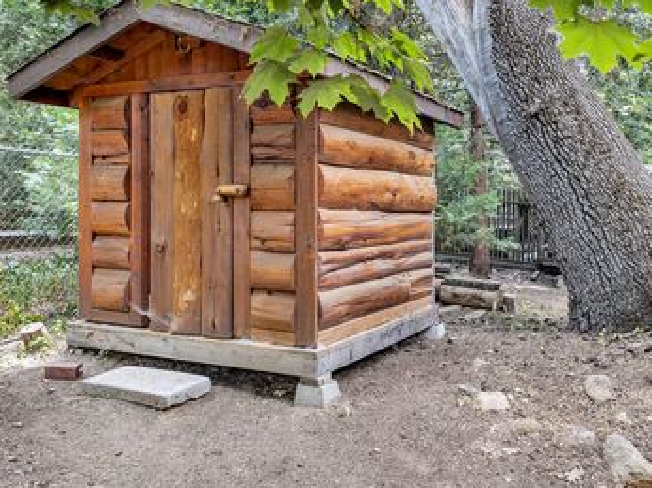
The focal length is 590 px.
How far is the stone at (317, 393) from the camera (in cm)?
386.5
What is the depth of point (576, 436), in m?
3.158
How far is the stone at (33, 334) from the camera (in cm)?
532.8
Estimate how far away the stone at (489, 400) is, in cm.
368.2
